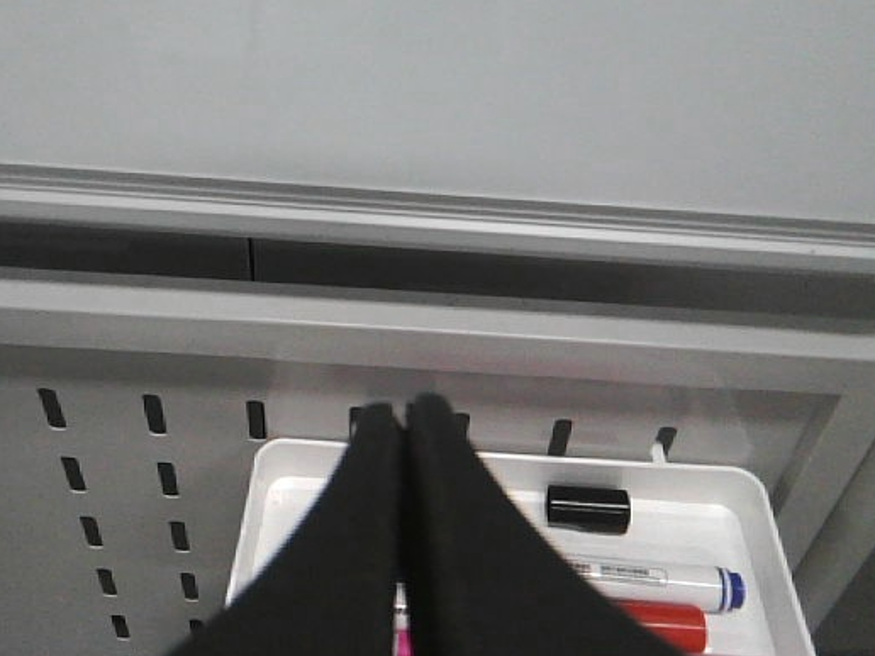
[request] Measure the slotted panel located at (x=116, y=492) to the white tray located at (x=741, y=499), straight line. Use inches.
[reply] 10.5 in
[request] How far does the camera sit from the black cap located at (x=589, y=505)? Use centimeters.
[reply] 33.0 cm
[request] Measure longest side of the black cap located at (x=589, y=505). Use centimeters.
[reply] 3.3 cm
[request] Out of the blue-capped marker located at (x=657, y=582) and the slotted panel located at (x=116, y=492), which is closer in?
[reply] the blue-capped marker
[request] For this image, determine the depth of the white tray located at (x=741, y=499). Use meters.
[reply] 0.330 m
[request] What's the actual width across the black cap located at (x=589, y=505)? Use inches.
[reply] 0.7 in
